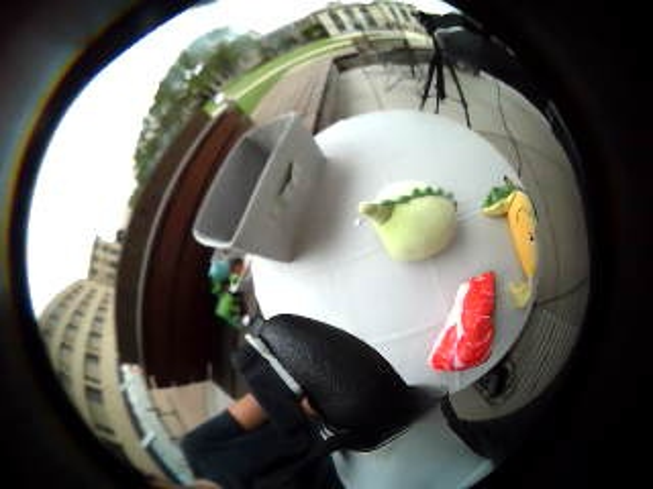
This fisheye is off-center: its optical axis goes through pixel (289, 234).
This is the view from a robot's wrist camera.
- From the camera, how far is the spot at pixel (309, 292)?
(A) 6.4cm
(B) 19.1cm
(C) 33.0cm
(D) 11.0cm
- (C) 33.0cm
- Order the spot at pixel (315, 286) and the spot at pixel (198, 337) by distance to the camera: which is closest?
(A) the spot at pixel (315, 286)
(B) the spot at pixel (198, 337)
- (A) the spot at pixel (315, 286)
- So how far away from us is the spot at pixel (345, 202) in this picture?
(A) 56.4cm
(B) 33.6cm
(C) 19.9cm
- (B) 33.6cm
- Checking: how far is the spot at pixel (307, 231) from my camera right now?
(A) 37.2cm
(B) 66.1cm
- (A) 37.2cm
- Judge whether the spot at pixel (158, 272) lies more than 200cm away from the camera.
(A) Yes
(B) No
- (B) No
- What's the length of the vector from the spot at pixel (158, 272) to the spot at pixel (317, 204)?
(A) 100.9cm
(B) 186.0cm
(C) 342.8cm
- (A) 100.9cm
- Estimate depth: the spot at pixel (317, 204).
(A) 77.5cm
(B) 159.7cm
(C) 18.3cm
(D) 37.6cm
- (D) 37.6cm
